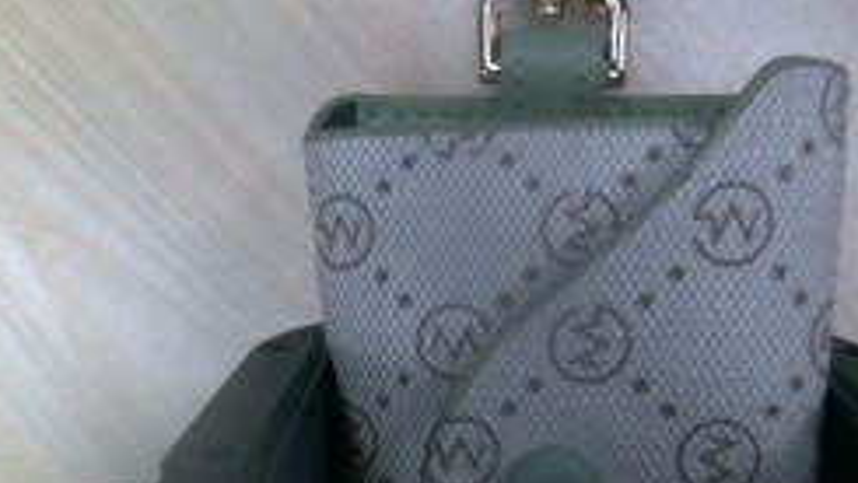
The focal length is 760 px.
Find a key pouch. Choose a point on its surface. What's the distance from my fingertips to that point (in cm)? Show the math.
Where the fingertips would meet: pixel (545, 376), depth ~ 11.2 cm
Key pouch: pixel (576, 239), depth ~ 7.3 cm
Ahead = object depth - fingertip depth = 7.3 - 11.2 = -3.9 cm
Right of the fingertips ~ 0.0 cm
Down from the fingertips ~ -1.5 cm
Distance = sqrt(ahead**2 + right**2 + down**2) = sqrt((-3.9)**2 + 0.0**2 + (-1.5)**2) = 4.2 cm
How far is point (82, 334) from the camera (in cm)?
12.2
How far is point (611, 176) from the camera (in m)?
0.072
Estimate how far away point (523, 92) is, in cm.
8.1
